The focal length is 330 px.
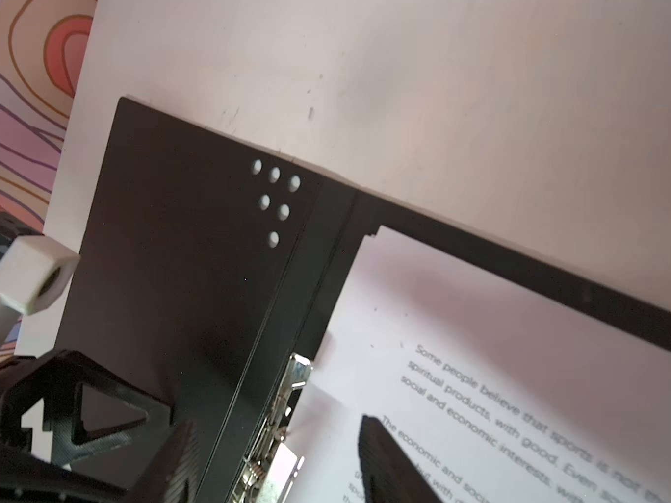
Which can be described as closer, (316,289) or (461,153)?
(461,153)

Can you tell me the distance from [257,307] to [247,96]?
0.122m

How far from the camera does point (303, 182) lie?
0.564 ft

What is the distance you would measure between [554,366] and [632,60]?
0.092m

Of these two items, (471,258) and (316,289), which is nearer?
(471,258)

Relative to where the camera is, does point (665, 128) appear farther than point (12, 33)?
No

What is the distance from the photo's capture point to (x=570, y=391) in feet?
0.390

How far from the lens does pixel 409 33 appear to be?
0.153m

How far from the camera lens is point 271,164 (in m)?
0.183

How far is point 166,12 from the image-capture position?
25.0 centimetres

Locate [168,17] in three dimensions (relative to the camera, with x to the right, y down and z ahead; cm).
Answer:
(-13.7, -18.0, 24.8)

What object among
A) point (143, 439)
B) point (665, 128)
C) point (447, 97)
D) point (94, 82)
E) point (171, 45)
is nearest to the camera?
point (665, 128)

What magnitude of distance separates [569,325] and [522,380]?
0.022 metres

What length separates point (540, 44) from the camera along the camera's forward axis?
131 mm

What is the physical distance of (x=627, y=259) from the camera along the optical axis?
117 millimetres

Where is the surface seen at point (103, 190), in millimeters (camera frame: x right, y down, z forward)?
(-220, -54, 277)

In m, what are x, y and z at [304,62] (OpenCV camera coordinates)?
(-0.018, -0.097, 0.179)

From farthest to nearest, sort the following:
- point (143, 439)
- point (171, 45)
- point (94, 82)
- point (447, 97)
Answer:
point (94, 82) > point (171, 45) > point (143, 439) > point (447, 97)

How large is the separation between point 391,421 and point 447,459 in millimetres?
22

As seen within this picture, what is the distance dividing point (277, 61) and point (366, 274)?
0.421 feet

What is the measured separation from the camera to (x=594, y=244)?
12.0 centimetres

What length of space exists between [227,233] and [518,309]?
0.148m

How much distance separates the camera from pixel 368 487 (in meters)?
0.089
